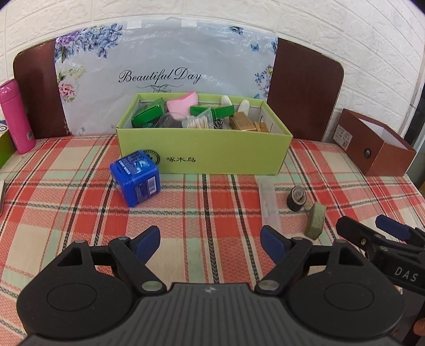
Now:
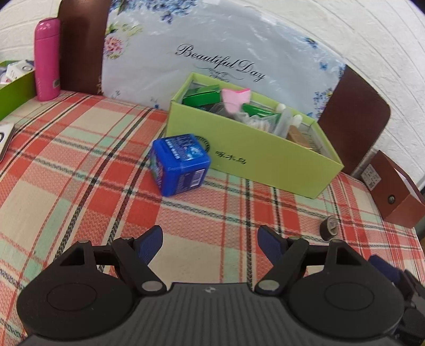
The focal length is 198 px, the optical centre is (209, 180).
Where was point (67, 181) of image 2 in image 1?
[55, 215]
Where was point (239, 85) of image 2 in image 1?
[182, 91]
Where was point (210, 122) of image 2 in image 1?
[151, 136]
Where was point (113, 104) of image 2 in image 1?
[81, 140]
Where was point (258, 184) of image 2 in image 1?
[215, 175]
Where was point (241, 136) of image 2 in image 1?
[181, 139]
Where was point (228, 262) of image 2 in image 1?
[191, 250]
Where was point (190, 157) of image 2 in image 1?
[139, 170]
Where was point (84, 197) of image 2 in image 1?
[70, 223]
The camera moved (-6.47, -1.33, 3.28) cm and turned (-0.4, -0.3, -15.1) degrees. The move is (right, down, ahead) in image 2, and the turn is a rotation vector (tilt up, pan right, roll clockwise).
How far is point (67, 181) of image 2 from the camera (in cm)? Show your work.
In image 1: (55, 215)
Lens distortion: too large to triangulate
Depth by eye ≈ 20.6 cm
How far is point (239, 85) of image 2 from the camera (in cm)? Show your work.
In image 1: (182, 91)
Lens distortion: too large to triangulate
Depth by eye ≈ 35.4 cm
